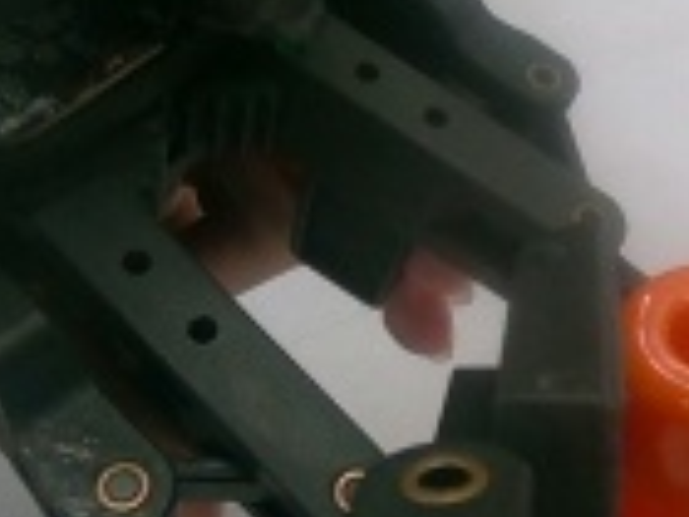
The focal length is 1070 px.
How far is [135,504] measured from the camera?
0.355 ft

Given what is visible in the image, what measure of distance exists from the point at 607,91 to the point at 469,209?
25.0 cm

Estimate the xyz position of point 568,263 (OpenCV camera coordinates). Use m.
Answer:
(0.020, 0.000, 0.094)

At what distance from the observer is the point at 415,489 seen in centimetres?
6.7

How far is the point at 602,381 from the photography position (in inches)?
2.84

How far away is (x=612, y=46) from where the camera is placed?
391mm

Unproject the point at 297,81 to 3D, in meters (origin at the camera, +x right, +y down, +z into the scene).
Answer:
(-0.005, -0.021, 0.133)

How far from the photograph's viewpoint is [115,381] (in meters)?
0.121

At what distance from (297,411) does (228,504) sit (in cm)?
1.3

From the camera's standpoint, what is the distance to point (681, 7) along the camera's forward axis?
403mm

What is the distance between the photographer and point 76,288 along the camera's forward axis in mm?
119

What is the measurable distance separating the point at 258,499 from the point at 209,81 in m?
0.049

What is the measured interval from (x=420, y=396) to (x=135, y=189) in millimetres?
159

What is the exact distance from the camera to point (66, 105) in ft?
0.384

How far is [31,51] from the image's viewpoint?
0.118m

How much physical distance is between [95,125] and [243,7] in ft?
0.068

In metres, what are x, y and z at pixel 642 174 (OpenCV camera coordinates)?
(0.092, -0.026, 0.322)

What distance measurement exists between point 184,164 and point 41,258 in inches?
0.93
